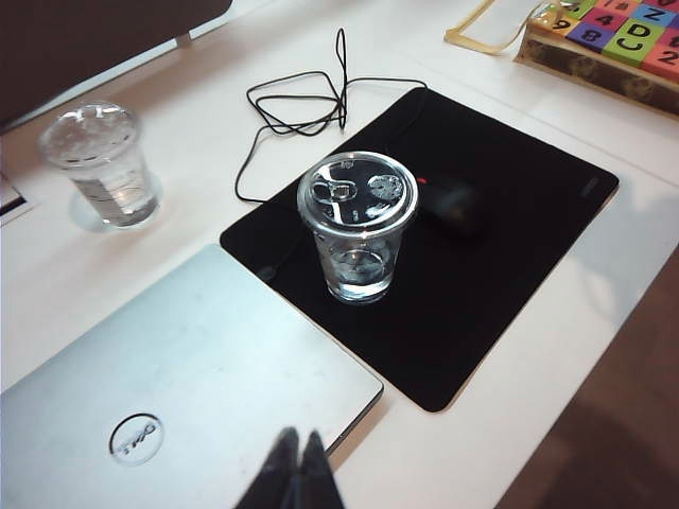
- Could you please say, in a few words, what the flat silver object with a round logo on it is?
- A closed Dell laptop
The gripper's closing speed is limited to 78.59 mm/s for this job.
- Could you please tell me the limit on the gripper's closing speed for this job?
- 78.59 mm/s
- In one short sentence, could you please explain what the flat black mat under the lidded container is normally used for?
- It gives a computer mouse a smooth surface to move on.
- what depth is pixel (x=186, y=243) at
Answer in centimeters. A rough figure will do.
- 51 centimeters
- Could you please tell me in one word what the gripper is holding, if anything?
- Nothing
